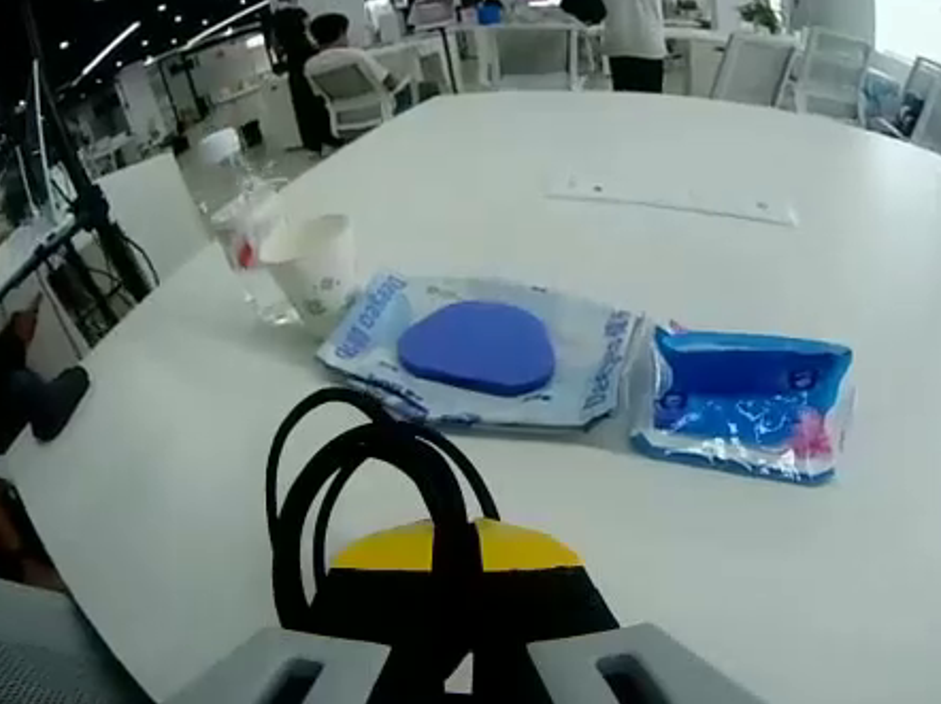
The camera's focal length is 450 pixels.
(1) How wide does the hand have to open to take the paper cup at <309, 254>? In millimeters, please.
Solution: 64 millimeters.
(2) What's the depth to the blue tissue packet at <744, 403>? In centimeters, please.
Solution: 23 centimeters.
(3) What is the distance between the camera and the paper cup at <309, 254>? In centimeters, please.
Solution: 31 centimeters.
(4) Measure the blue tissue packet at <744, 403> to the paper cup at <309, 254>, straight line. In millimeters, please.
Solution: 304 millimeters.
